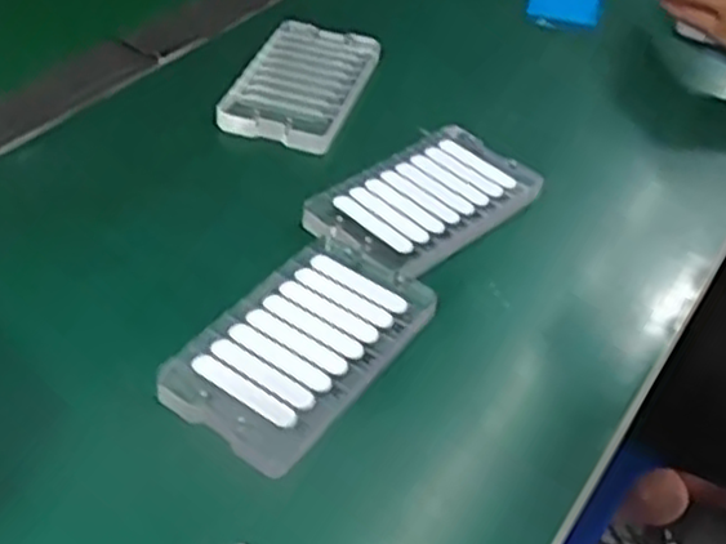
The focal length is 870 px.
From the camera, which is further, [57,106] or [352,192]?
[57,106]

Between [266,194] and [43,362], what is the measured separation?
157 mm

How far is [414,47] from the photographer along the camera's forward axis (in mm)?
521

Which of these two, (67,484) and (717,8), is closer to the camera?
(67,484)

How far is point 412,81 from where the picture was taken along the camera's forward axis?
53.3 cm

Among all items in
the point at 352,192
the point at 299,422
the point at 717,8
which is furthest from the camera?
the point at 717,8

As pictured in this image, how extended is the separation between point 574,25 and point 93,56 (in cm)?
34.1

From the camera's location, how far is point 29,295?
400 mm

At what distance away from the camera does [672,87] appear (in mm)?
625

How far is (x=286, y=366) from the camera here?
1.188ft

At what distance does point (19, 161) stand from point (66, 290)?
101mm

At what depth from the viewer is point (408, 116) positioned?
54.7 centimetres

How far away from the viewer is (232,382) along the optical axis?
13.85 inches

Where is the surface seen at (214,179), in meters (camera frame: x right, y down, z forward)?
(-0.083, -0.051, 0.483)

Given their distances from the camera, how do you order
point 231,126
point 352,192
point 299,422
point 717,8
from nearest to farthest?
point 299,422 < point 352,192 < point 231,126 < point 717,8

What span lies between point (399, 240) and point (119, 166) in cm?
16.6

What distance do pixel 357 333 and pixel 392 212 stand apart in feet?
0.282

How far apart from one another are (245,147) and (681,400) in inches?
14.84

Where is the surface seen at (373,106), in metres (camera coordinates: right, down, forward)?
(0.006, -0.105, 0.555)

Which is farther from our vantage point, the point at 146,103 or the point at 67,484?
the point at 146,103

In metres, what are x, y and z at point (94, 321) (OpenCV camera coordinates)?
(-0.125, 0.023, 0.398)

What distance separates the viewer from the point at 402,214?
1.456 ft

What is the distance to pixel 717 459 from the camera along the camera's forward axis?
666 millimetres
